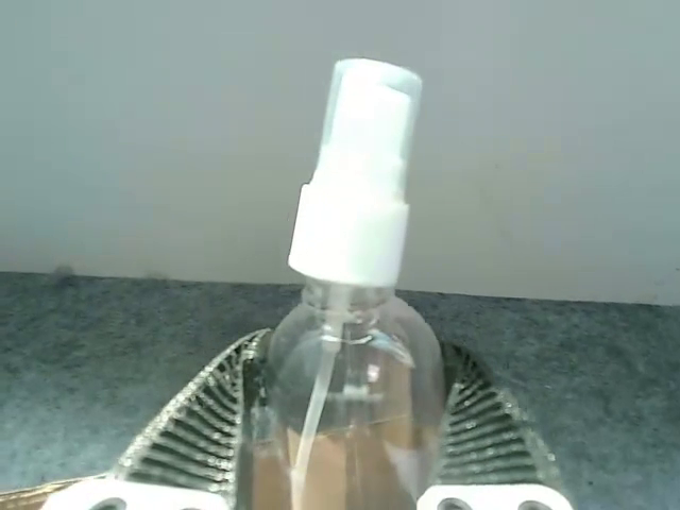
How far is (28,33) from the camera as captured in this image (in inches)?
8.77

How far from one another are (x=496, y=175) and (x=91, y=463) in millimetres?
216

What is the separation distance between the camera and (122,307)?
0.276 meters

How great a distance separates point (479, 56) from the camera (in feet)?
0.660

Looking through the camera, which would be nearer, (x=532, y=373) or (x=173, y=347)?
(x=532, y=373)

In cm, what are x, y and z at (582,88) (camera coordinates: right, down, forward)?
(9.7, -7.0, 20.2)

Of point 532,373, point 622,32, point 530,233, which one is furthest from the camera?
point 530,233

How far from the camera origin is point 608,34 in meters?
0.190

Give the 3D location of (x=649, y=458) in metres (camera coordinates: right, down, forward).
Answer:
(0.113, 0.077, 0.182)

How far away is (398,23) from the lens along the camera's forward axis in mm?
198

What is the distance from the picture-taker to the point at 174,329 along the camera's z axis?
257mm

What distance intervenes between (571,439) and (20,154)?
12.00 inches

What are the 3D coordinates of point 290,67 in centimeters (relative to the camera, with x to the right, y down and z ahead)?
(-2.7, -8.4, 21.5)

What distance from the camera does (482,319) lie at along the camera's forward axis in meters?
0.250

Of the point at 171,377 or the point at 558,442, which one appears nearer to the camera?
the point at 558,442

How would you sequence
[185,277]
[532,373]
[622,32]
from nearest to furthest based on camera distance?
[622,32], [532,373], [185,277]

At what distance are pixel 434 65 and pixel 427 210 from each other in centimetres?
7.0

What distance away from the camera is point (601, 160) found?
0.714ft

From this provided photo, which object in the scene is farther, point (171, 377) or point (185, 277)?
point (185, 277)

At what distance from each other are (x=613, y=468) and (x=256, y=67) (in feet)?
0.721

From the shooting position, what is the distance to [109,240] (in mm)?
287

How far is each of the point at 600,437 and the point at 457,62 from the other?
0.164 meters
